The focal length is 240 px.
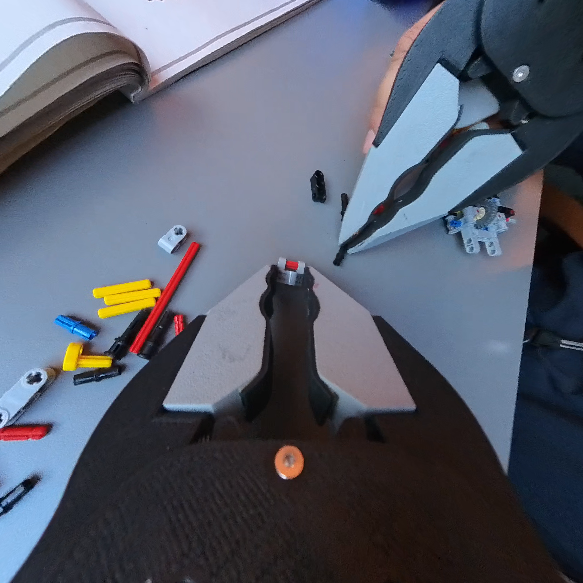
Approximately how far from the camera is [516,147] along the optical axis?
124 mm

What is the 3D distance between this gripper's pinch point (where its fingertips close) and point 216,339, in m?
0.079

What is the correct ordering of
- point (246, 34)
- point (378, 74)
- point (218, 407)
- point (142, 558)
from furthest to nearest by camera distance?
1. point (378, 74)
2. point (246, 34)
3. point (218, 407)
4. point (142, 558)

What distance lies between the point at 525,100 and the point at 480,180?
3.4 centimetres

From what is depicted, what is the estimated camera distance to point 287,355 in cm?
14.6

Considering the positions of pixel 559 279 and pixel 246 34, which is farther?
pixel 559 279

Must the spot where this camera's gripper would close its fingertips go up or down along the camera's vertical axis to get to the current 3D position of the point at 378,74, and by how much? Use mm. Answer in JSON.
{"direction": "up", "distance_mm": 213}

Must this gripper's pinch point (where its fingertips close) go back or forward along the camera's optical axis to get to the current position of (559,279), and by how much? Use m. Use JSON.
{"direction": "forward", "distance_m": 0.111}

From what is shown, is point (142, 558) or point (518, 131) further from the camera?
point (518, 131)

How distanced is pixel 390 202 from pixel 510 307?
0.613 feet

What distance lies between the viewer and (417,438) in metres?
0.058

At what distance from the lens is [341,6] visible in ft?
0.847

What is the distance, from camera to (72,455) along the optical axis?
0.100 m

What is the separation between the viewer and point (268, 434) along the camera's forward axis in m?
0.131

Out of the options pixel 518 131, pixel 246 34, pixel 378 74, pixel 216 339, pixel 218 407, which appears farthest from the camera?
pixel 378 74

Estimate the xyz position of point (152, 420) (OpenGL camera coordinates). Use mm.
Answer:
(-35, -32, -61)

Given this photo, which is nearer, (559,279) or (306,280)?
(306,280)

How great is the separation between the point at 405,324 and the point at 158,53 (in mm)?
248

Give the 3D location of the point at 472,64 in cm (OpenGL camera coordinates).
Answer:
(8.3, 10.4, -11.2)

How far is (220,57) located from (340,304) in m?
0.207

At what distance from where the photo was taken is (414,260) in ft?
0.690

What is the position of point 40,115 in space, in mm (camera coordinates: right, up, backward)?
(-111, 78, -108)

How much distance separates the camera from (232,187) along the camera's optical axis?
0.158m

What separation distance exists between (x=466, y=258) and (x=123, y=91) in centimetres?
29.9

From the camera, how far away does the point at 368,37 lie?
0.871ft

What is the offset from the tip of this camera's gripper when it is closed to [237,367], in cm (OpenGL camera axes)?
(-1.6, -3.8, 7.8)

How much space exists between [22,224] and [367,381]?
0.160 m
